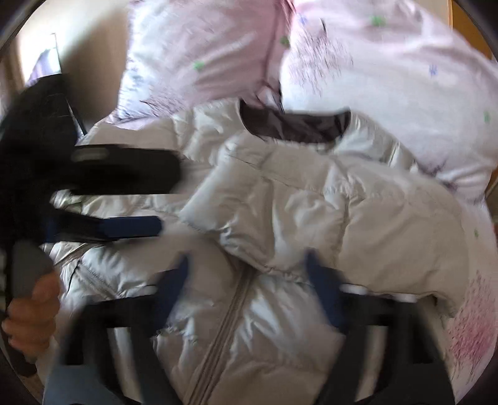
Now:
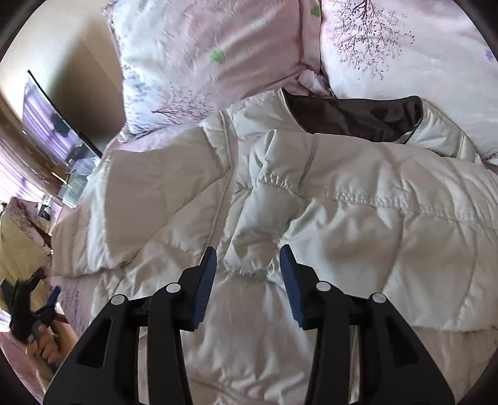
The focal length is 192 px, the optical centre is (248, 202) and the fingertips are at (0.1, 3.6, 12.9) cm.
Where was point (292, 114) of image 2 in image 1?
[240, 117]
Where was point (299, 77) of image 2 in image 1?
[257, 91]
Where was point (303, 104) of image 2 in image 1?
[251, 110]
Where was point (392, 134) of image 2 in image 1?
[320, 137]
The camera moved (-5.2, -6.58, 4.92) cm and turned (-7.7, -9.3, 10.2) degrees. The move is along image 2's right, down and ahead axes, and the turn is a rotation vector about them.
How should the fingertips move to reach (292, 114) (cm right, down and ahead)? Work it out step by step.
Same point in image 1: (240, 117)
Lens distortion: too large to triangulate
Depth by eye ≈ 22.7 cm
Right of the camera ≈ 5.7 cm
Down from the camera ≈ -11.5 cm
Offset = (right, down, depth) - fingertips = (5.7, -11.5, 22.7) - (0.1, 3.6, 12.9) = (5.6, -15.1, 9.8) cm
Between the fingers? no
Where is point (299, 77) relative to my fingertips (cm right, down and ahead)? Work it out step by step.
Same point in image 1: (257, 91)
Lens distortion: too large to triangulate
Depth by eye ≈ 24.1 cm
Right of the camera ≈ 7.9 cm
Down from the camera ≈ -19.3 cm
Offset = (right, down, depth) - fingertips = (7.9, -19.3, 24.1) - (0.1, 3.6, 12.9) = (7.8, -22.9, 11.2) cm
Between the fingers? no
